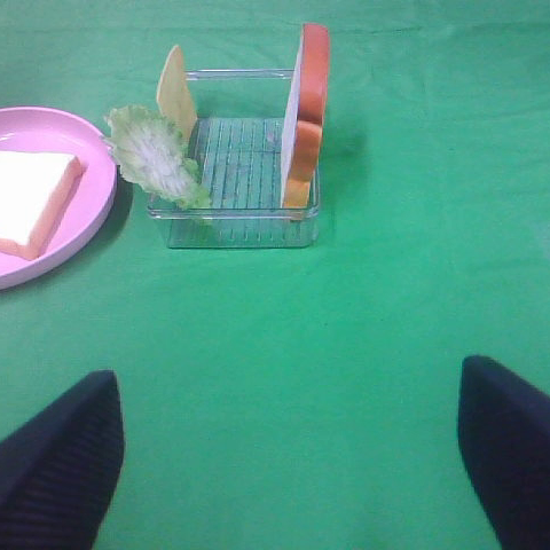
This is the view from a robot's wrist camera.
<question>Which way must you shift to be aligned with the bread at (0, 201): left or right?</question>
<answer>Left, judging by the image.</answer>
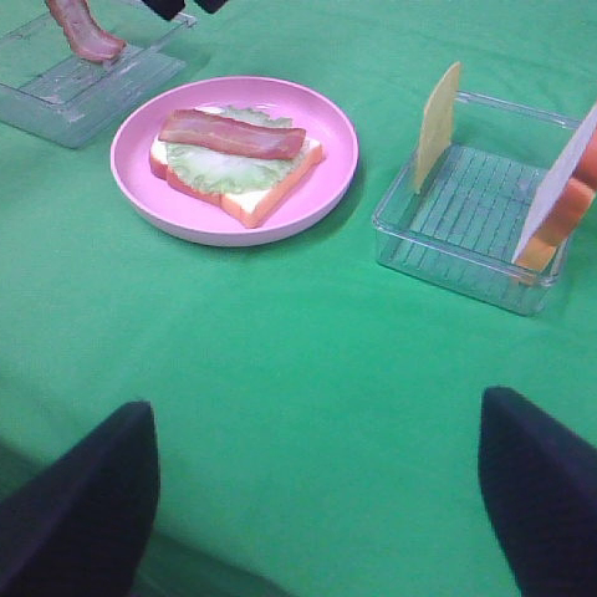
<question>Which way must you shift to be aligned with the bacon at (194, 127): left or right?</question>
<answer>Left, judging by the image.</answer>
